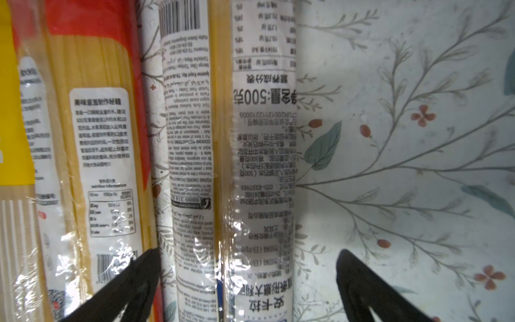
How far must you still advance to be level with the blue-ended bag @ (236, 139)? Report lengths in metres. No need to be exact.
~0.03 metres.
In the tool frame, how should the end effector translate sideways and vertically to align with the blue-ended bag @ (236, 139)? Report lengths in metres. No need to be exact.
0.01 metres left, 0.05 metres up.
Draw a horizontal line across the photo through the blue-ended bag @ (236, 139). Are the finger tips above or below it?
Below.
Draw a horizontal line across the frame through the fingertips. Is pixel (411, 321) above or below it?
Below.
